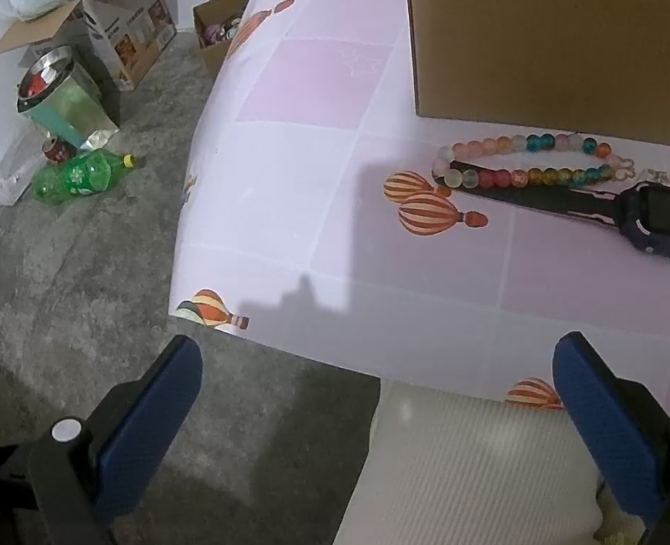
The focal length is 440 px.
Between the open cardboard box at (x=611, y=64) and the green bottle at (x=83, y=178), which is at greater depth?
[A] the green bottle
[B] the open cardboard box
[A]
How much distance lies between the open cardboard box at (x=611, y=64) and the pink-checked table at (x=318, y=221), point to point?
[A] 0.187m
[B] 0.318m
[A]
The dark smartwatch at (x=664, y=221) and the green bottle at (x=83, y=178): distance?
[A] 1.897m
[B] 1.087m
[B]
please estimate depth for the pink-checked table at (x=318, y=221)
[A] 0.245m
[B] 0.069m
[C] 0.037m
[D] 0.131m
[A]
Please report the distance between the lens and the spot at pixel (x=553, y=128).
[A] 0.118m
[B] 0.242m
[B]
depth of the dark smartwatch at (x=664, y=221)
[A] 0.261m
[B] 0.185m
[B]
